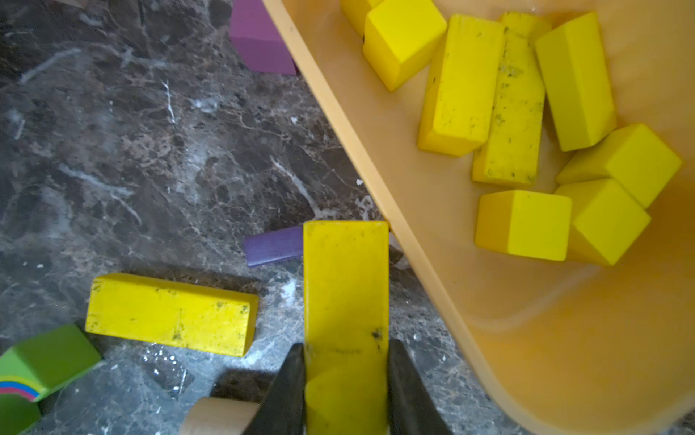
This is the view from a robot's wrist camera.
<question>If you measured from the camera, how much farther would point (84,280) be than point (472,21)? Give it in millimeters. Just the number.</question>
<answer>28</answer>
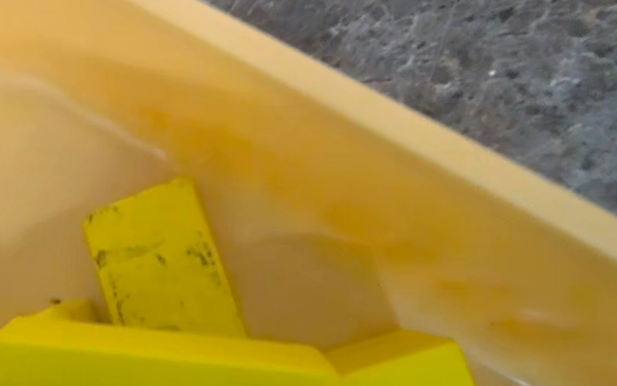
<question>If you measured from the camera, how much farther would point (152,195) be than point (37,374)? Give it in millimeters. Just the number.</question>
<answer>43</answer>
